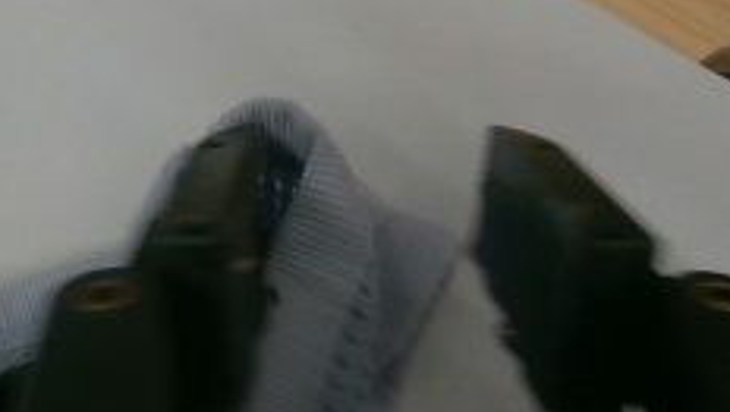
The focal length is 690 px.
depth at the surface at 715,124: 18cm
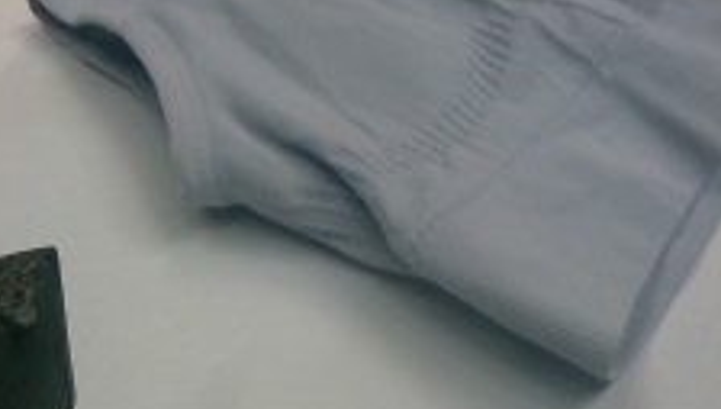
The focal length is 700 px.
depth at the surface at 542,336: 17cm
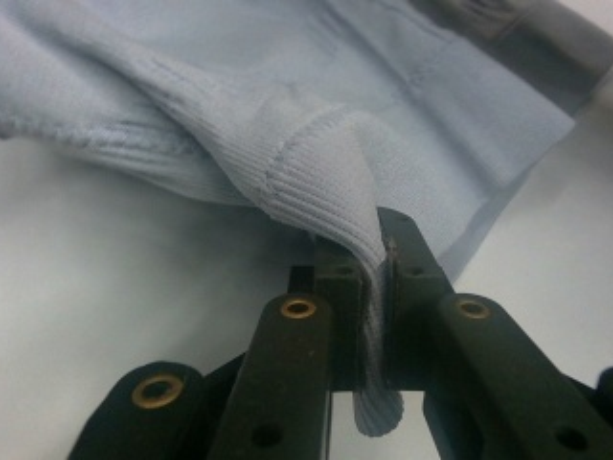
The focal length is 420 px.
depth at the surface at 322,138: 10cm
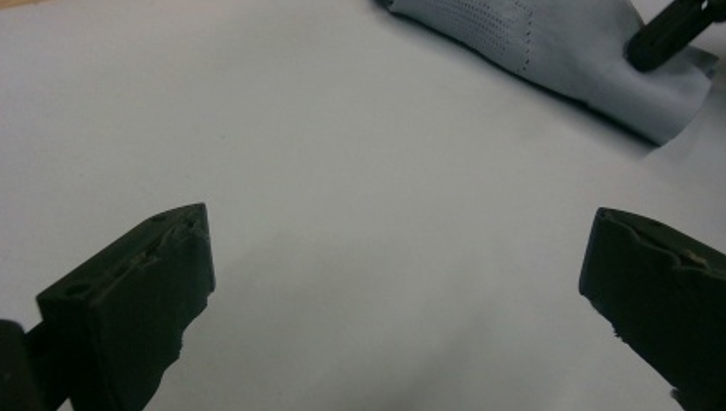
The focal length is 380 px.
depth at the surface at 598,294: 8cm
